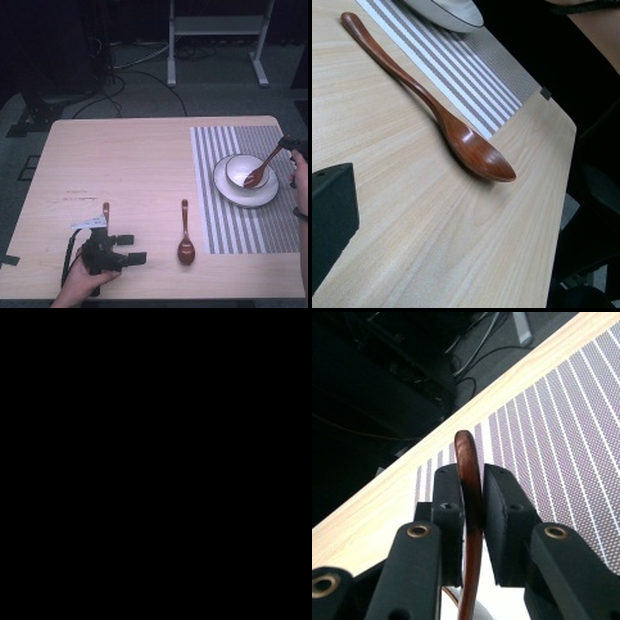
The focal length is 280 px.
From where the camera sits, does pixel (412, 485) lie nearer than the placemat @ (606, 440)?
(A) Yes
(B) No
B
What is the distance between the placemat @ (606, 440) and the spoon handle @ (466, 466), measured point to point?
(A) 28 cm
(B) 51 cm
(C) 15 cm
C
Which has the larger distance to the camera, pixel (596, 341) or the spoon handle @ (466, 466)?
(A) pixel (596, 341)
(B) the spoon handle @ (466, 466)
A
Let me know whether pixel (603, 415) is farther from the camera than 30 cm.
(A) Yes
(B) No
B
